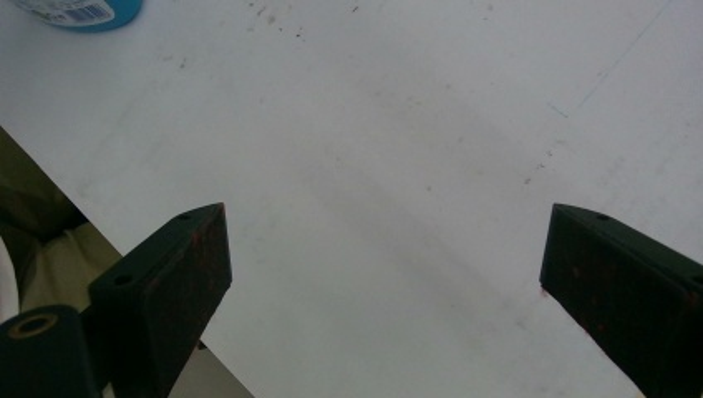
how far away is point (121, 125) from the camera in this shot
About 22.0 cm
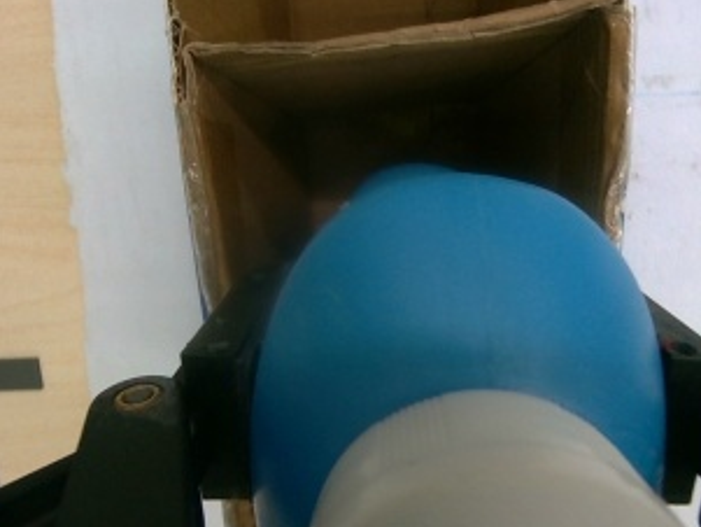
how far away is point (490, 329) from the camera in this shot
About 6.7 cm
